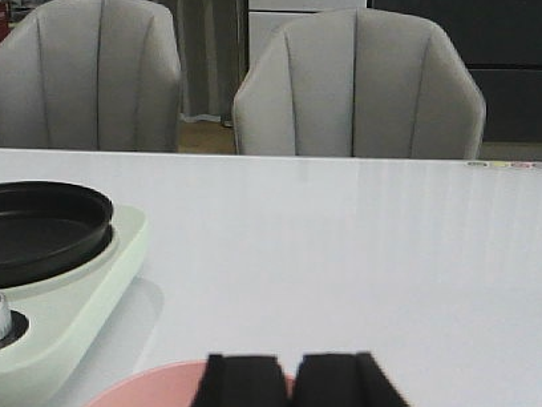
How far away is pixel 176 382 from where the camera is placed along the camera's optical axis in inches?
13.86

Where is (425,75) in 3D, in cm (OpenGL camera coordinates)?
(30.4, 25.1, -129.2)

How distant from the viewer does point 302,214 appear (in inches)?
28.32

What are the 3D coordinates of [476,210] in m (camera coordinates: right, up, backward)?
(0.231, -0.008, -0.735)

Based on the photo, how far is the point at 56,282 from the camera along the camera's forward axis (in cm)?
44.3

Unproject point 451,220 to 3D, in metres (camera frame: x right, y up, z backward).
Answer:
(0.195, -0.018, -0.709)

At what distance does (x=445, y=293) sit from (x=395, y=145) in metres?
0.816

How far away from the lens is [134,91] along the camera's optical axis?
1610 millimetres

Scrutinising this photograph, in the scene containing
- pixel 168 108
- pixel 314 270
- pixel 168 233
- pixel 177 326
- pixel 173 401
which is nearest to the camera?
pixel 173 401

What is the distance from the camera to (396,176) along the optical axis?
849mm

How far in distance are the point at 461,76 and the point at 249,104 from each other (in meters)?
0.405

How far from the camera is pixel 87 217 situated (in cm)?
55.3

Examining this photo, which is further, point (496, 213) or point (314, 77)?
point (314, 77)

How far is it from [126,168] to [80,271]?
425mm

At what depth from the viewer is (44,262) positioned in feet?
1.467

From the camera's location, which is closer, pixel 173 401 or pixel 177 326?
pixel 173 401

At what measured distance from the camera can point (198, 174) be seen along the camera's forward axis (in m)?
0.848

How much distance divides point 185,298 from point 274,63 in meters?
0.846

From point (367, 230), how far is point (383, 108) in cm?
70.6

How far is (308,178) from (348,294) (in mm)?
304

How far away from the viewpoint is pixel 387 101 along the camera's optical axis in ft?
4.372

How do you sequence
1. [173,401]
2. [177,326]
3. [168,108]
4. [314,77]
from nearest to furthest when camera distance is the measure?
[173,401] → [177,326] → [314,77] → [168,108]

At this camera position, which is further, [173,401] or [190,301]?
[190,301]
